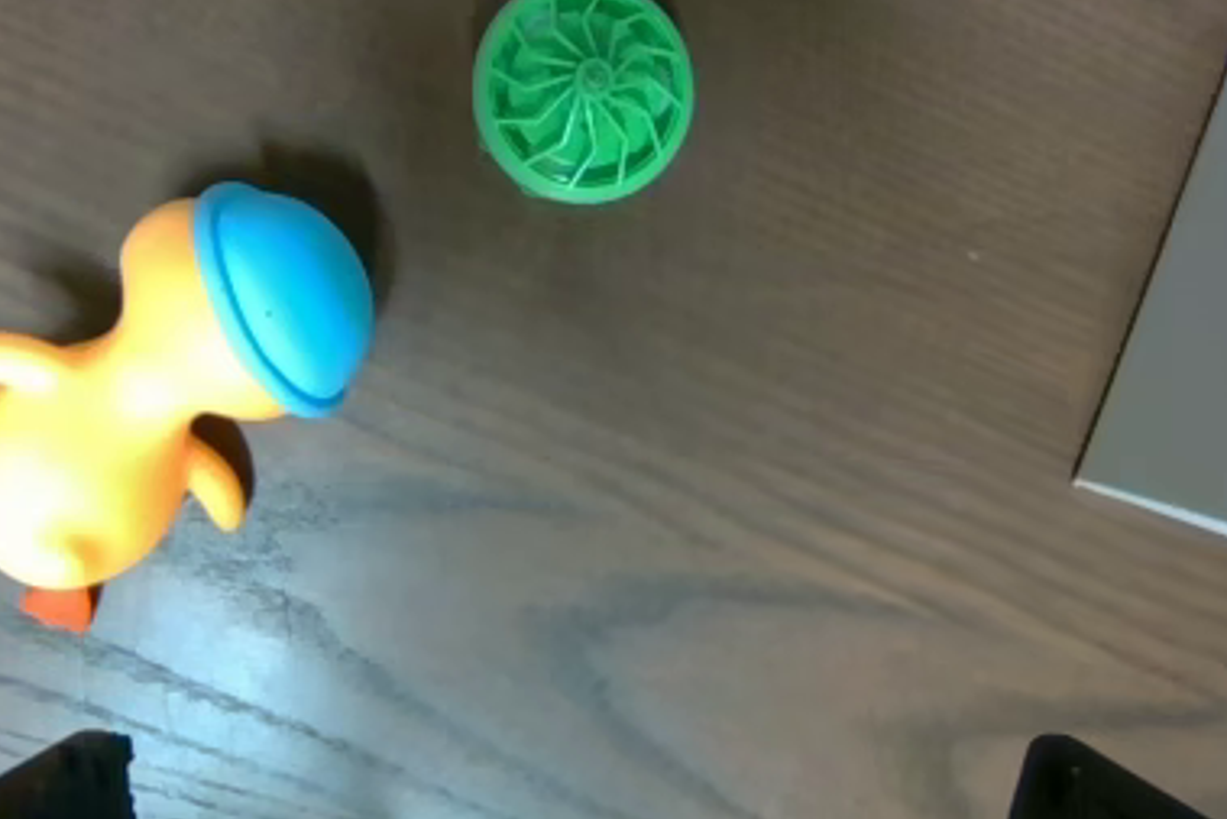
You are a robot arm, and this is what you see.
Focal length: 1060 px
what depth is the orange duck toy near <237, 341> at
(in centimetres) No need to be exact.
21cm or so.
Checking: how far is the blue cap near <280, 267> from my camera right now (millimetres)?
About 216mm from the camera.
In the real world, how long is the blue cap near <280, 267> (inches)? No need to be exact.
About 2in, I think.
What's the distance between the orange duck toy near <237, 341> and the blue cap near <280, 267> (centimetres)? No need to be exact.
2cm
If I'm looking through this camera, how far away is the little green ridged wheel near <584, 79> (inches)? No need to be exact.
The camera is 9in from the little green ridged wheel near <584, 79>.
